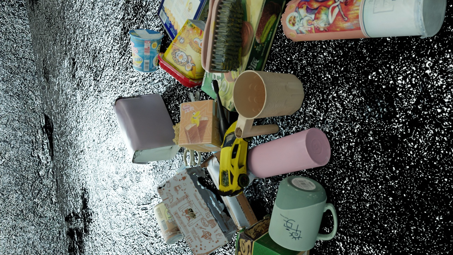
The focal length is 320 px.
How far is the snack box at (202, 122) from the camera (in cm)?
71.3
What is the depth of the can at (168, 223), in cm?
96.7
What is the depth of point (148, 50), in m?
0.92
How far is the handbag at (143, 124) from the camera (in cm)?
94.3
